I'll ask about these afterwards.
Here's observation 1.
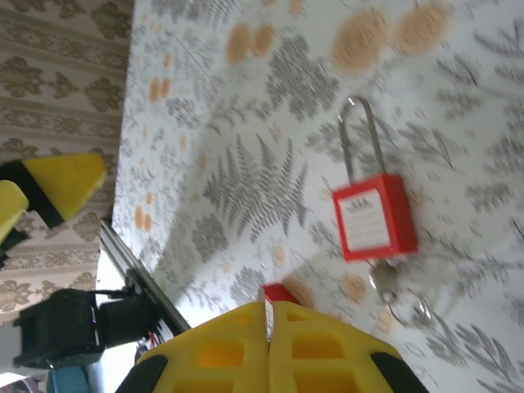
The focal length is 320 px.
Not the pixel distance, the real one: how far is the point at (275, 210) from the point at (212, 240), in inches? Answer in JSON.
{"result_in": 4.3}
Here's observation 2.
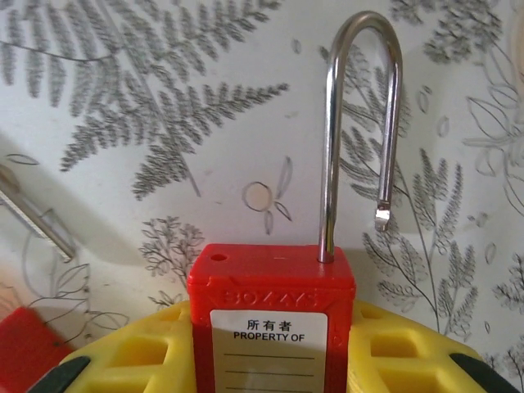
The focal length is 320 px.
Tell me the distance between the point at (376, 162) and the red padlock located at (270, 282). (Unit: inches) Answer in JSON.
{"result_in": 1.9}
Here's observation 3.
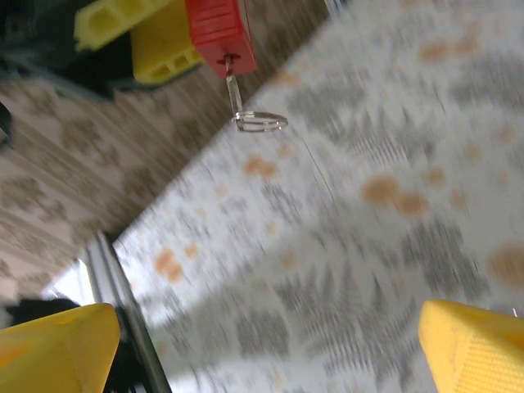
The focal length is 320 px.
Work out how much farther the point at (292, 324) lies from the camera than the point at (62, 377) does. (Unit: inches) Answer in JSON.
{"result_in": 9.9}
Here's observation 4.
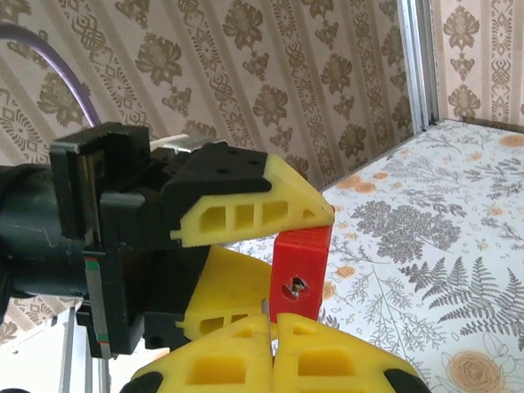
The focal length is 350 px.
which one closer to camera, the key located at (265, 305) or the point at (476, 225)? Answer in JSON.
{"result": "key located at (265, 305)"}
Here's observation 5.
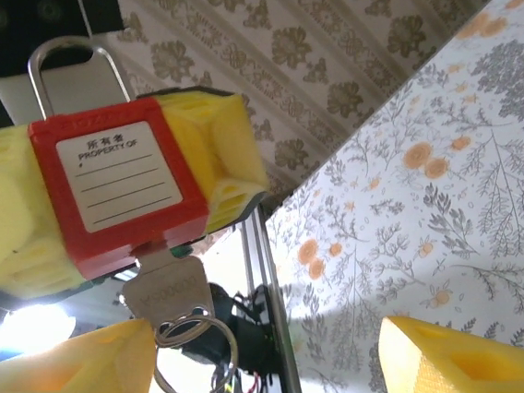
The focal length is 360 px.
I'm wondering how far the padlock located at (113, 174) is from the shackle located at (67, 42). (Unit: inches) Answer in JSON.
{"result_in": 3.1}
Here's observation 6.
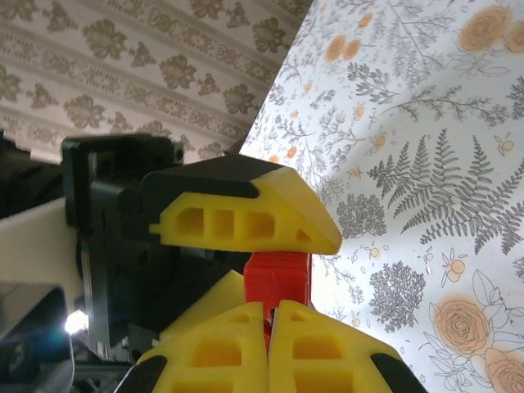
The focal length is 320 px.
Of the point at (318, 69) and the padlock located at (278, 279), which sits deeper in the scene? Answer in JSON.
{"result": "point at (318, 69)"}
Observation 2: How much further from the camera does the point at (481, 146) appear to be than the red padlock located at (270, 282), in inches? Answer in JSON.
{"result_in": 1.0}
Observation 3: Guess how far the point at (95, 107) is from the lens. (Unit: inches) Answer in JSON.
{"result_in": 22.1}
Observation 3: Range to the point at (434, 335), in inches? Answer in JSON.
{"result_in": 3.4}
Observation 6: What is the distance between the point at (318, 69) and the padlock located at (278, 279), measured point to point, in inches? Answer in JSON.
{"result_in": 17.8}
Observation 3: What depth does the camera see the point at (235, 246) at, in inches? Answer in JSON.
{"result_in": 16.9}
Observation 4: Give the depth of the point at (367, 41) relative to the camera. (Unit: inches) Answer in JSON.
{"result_in": 25.1}
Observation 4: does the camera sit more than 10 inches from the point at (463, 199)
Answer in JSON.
{"result": true}
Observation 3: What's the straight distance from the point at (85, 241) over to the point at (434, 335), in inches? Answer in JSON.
{"result_in": 27.1}
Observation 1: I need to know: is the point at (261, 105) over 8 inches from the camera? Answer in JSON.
{"result": true}
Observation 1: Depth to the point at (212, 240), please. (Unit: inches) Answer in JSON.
{"result_in": 13.6}
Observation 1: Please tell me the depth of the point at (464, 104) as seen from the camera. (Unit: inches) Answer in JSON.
{"result_in": 6.4}
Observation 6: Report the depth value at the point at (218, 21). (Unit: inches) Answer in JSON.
{"result_in": 23.7}
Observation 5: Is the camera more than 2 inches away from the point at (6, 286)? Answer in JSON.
{"result": true}
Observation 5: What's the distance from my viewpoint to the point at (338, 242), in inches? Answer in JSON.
{"result_in": 19.6}
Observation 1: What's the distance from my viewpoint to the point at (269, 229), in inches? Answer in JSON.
{"result_in": 10.8}
